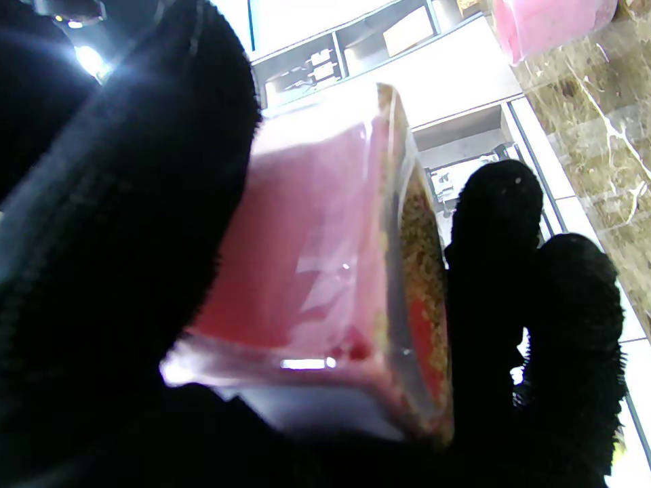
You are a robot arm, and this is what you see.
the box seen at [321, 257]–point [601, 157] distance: 18 in
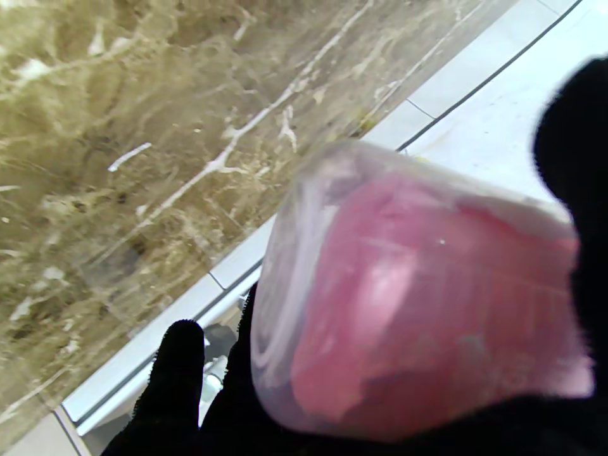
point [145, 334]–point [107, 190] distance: 12 in
